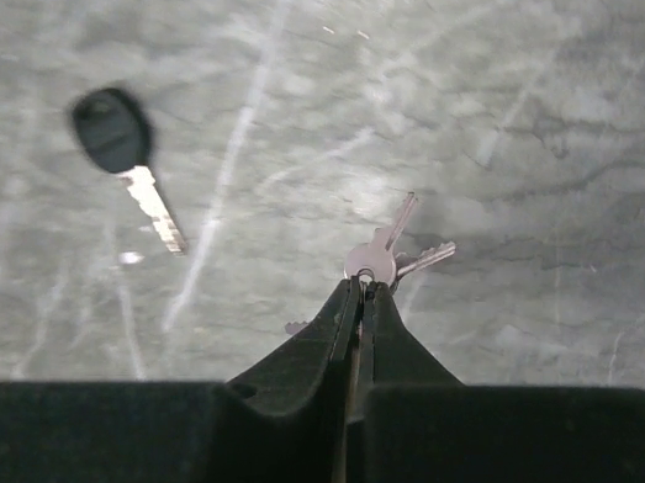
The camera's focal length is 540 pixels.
1. Find the depth of the black-headed key at (x=114, y=128). In mm, please. Number only.
191
2. Along the viewing direction, how far away is the spot at (x=369, y=74), in mm? Number only.
159
3. How far is the black-headed key at (x=114, y=128) to the spot at (x=184, y=112), in mm? Number only.
26
4. Depth of the spot at (x=449, y=240) from the viewer, in mm? Number only.
169
